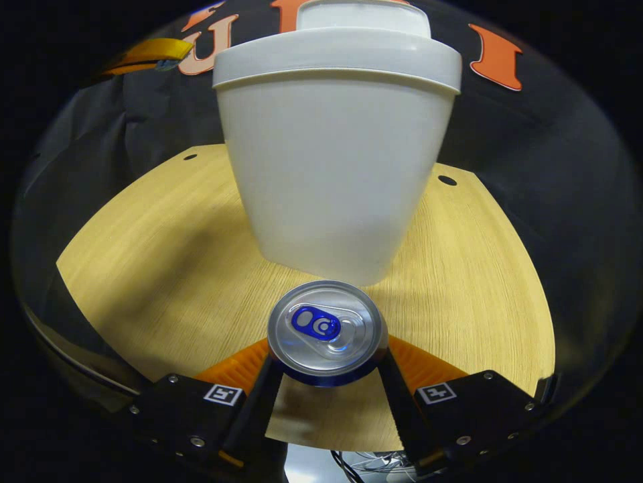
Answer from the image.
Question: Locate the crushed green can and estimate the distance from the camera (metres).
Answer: I can't find the crushed green can in this picture.

Question: What's the distance between the spot at (175, 111) and the spot at (192, 124)? Give it in metres.
Answer: Estimated: 0.120 m.

Question: From this vantage point, how far off is the bin at (325, 168)? Give it in metres.
Answer: Close to 0.142 m.

Question: Locate the desktop and estimate the distance from the camera (metres).
Answer: (151, 255), 0.268 m

Question: Measured from the camera, is the pop can farther than the spot at (508, 205)? Write 1 for yes and 0 for no.
Answer: 0

